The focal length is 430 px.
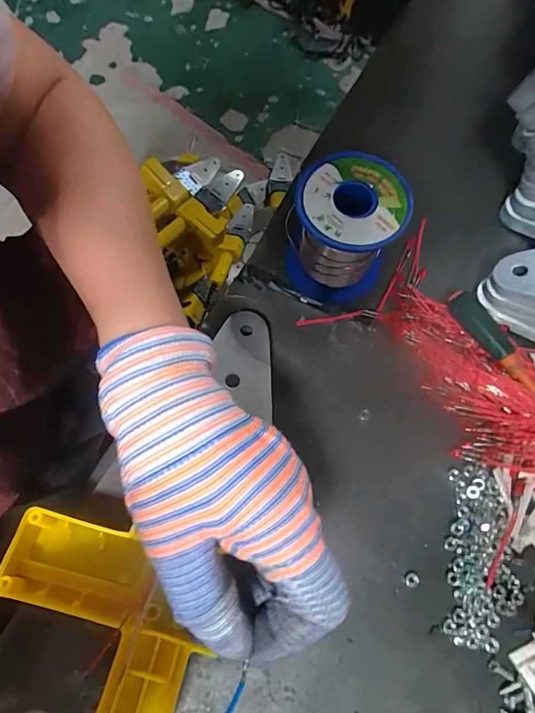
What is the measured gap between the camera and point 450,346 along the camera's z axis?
283mm

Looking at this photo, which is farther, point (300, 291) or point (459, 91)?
point (459, 91)

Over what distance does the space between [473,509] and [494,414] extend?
0.194 feet

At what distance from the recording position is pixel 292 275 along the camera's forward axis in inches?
11.76

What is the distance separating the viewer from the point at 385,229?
24.5 centimetres

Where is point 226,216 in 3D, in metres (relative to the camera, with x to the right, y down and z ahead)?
(-0.102, -0.344, 1.072)

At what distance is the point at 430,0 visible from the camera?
0.393 meters

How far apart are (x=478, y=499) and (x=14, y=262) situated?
13.73 inches

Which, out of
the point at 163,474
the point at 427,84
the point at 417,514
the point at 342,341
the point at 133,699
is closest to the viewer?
the point at 163,474

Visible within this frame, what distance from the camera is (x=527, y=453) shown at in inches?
10.11

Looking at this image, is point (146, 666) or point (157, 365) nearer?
point (157, 365)

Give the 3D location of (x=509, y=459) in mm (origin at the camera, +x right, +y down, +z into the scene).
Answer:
(145, 62, 257)

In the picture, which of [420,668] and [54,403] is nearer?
[420,668]

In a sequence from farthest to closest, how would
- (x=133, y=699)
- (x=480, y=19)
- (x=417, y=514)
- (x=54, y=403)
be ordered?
(x=480, y=19)
(x=54, y=403)
(x=417, y=514)
(x=133, y=699)

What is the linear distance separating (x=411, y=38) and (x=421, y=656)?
20.72 inches

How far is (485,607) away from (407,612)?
0.043 metres

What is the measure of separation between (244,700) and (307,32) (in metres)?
2.036

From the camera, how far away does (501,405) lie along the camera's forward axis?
26.6 centimetres

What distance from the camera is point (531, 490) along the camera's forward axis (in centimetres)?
25.4

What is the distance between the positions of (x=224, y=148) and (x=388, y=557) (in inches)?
55.25

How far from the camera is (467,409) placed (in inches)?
10.52

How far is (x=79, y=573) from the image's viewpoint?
0.219 m

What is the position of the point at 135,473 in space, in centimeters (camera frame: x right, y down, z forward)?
(-4.9, 4.4, 15.4)
